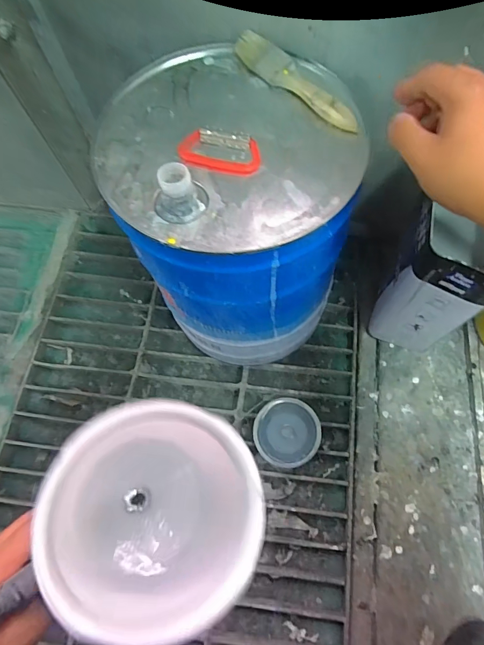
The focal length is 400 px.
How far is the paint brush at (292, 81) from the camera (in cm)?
41.1
